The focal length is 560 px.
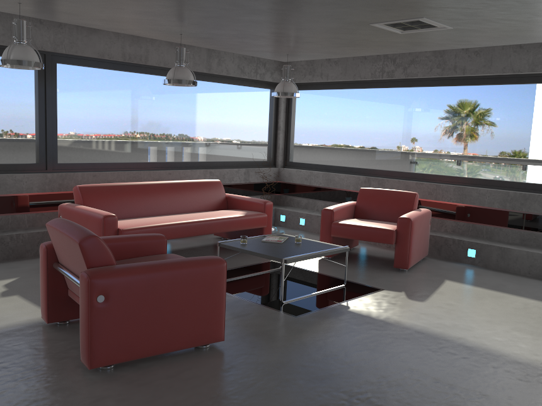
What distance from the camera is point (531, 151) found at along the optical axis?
7.26 meters

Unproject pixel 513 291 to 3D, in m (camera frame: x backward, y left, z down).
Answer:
(-6.08, -2.63, 0.96)

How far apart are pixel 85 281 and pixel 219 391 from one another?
42.6 inches

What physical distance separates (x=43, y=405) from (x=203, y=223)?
145 inches

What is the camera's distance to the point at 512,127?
292 inches

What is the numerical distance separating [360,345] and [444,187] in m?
4.23

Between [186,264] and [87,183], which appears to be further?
[87,183]

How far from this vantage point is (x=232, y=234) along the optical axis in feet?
26.2

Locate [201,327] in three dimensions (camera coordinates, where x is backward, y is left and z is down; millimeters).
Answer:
(-3977, 494, 889)

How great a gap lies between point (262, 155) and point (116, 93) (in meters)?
3.05

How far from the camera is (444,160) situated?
808 centimetres

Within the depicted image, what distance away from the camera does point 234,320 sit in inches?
186

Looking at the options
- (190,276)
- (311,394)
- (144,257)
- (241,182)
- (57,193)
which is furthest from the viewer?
(241,182)

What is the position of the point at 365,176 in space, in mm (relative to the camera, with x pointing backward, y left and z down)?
(-8842, -1493, -416)

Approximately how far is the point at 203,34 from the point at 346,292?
3242 millimetres

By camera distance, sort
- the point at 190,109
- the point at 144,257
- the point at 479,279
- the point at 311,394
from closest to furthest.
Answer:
1. the point at 311,394
2. the point at 144,257
3. the point at 479,279
4. the point at 190,109

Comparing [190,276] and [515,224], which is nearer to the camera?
[190,276]

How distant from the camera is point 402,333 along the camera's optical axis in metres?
4.59

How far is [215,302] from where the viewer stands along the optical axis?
4018 millimetres

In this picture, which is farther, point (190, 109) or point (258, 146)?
point (258, 146)

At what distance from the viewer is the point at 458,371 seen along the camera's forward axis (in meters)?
3.88

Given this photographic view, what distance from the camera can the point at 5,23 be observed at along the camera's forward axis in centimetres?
639

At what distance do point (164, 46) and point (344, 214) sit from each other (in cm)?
350
